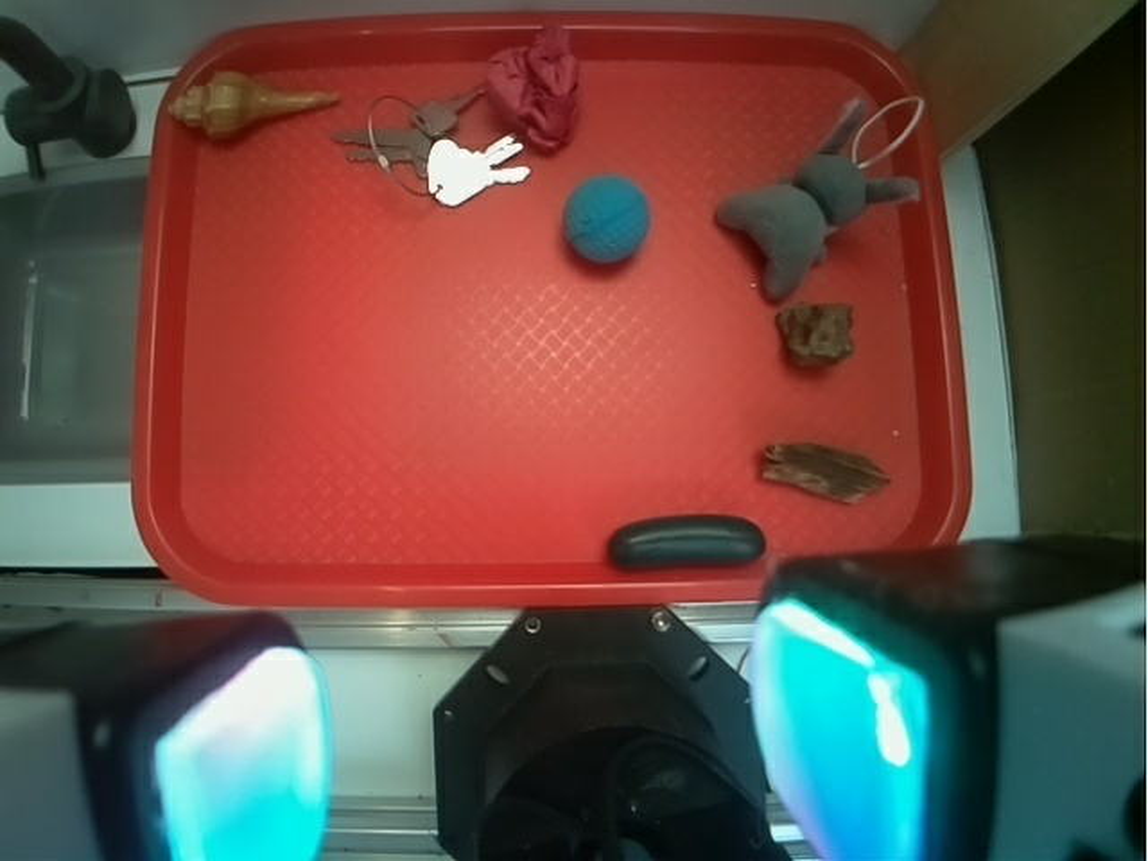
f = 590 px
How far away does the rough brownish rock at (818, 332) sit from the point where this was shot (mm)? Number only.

268

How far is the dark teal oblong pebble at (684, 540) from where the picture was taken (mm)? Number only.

270

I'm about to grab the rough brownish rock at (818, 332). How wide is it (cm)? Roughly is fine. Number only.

3

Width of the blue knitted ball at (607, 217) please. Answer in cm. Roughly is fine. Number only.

4

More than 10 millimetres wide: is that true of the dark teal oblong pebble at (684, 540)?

Yes.

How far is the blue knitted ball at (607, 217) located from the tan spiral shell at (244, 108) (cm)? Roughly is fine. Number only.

20

